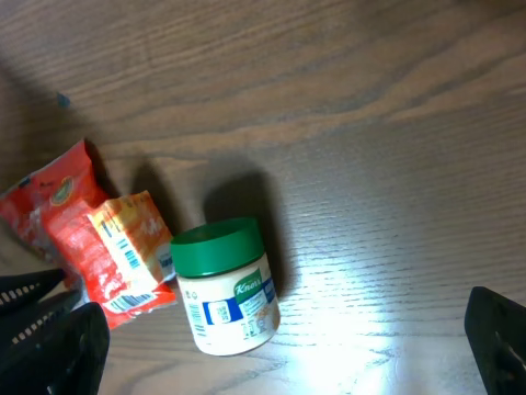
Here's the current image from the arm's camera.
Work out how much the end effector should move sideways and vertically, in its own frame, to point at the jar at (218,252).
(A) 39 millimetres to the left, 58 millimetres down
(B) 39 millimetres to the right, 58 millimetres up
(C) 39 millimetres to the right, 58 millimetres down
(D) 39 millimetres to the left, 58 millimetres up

(A)

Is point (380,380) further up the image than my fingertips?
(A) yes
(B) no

(B)

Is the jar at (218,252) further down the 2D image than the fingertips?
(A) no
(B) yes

(A)

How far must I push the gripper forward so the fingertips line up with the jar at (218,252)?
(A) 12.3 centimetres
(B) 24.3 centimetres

(A)

